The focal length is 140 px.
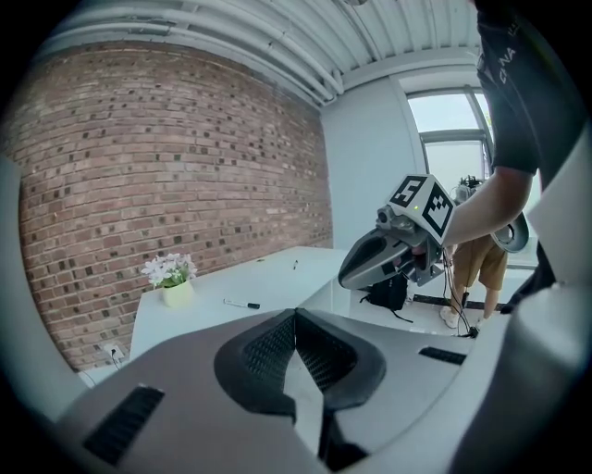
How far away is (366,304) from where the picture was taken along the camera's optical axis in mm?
1432

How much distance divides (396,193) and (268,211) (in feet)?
3.35

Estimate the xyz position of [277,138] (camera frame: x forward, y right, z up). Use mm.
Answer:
(1138, -182, 916)

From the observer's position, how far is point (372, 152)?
4.637 feet

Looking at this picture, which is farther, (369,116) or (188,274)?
(369,116)

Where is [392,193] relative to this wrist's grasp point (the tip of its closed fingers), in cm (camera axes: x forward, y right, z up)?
(8.2, 14.4, 12.1)

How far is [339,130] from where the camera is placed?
1.58m

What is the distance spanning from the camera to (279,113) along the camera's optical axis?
1143 mm

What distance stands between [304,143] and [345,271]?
166.6 centimetres

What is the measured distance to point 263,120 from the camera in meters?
1.01

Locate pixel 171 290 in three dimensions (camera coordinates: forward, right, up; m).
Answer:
(0.399, -0.465, -0.200)

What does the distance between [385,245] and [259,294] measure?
1.600ft

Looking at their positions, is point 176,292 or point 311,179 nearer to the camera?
point 176,292

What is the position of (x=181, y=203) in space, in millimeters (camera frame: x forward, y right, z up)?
(653, -652, 191)

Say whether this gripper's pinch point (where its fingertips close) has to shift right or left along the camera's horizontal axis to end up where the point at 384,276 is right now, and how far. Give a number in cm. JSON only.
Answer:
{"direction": "right", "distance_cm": 11.0}

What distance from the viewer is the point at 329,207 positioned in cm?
184.8

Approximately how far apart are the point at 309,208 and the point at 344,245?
0.76 meters

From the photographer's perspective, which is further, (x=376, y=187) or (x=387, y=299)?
(x=376, y=187)

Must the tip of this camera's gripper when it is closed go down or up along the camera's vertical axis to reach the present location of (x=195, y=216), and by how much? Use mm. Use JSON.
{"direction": "up", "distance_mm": 175}

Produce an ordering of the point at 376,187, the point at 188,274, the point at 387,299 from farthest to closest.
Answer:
the point at 376,187 → the point at 387,299 → the point at 188,274

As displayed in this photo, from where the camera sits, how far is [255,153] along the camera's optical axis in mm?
993

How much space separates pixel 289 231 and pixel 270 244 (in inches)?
9.86

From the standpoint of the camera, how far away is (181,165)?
627mm

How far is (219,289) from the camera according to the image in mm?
566

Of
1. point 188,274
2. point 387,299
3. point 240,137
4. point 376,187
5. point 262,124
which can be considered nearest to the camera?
point 188,274

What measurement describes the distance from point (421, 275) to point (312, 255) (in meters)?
0.85

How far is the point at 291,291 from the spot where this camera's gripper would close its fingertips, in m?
0.46
